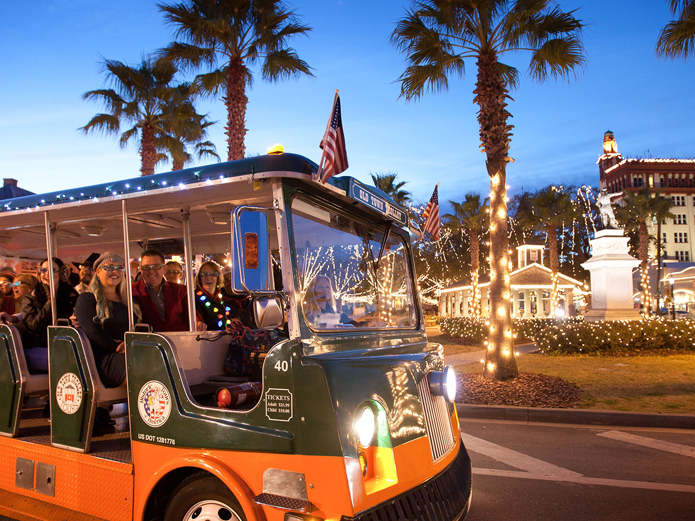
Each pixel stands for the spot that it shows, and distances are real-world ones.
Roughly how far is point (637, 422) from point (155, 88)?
15.9 metres

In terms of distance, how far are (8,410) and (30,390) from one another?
0.29 metres

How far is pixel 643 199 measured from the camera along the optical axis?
35.7 meters

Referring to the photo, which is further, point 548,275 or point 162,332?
point 548,275

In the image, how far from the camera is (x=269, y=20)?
525 inches

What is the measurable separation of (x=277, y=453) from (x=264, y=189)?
1.59 meters

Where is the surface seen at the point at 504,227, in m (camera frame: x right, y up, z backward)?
(3.21, 0.68, -10.45)

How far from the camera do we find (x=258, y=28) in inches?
533

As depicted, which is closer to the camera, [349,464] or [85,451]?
[349,464]

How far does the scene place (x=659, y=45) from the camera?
37.2ft

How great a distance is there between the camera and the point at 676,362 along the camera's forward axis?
12911 mm

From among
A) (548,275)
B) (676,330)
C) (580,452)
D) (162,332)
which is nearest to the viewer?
(162,332)

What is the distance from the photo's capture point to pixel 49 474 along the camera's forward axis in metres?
3.47

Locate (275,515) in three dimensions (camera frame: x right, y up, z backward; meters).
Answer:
(-0.36, -1.28, -2.58)

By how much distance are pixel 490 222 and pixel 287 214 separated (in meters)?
7.92

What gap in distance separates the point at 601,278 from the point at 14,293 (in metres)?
18.3

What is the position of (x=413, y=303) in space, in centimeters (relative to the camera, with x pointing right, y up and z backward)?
(57, -37, -443)

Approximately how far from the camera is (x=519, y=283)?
31.2m

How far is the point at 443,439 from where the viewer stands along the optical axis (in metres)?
3.30

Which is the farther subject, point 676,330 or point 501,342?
point 676,330

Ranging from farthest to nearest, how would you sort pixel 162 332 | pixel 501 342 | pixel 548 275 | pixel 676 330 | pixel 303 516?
pixel 548 275 > pixel 676 330 > pixel 501 342 > pixel 162 332 > pixel 303 516

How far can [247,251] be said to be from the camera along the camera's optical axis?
2749mm

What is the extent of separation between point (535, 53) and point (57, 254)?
9.71 meters
